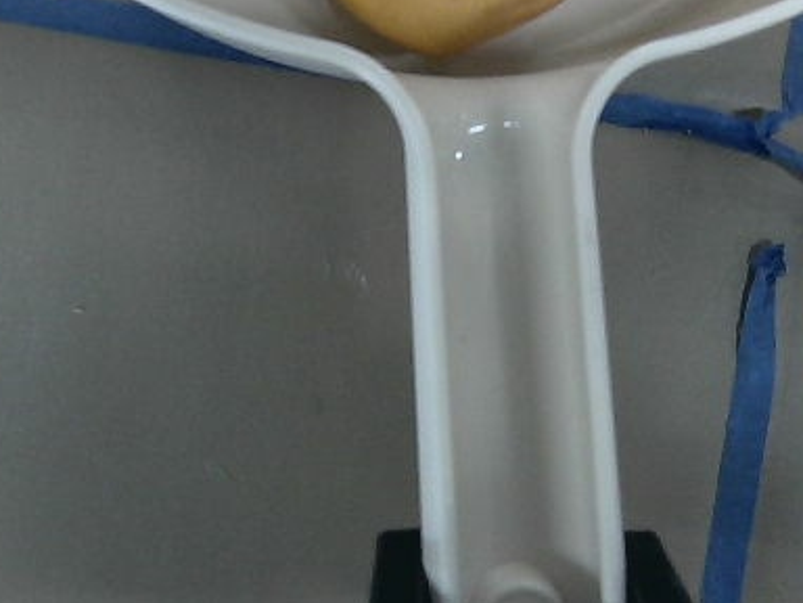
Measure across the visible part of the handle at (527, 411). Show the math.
Actual span: about 2.8 cm
Edge pixels: (420, 418), (609, 407)
Span in the image = sqrt((609 - 420)^2 + (418 - 407)^2) = 189 px
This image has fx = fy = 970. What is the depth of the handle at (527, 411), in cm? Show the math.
Distance from the camera = focal length * actual span / span in the image = 970 * 2.8 / 189 = 14.4 cm
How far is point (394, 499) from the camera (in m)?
0.230
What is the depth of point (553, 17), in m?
0.206
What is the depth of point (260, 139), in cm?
23.4
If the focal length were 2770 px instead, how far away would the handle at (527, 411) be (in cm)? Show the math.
Distance from the camera = focal length * actual span / span in the image = 2770 * 2.8 / 189 = 41.0 cm
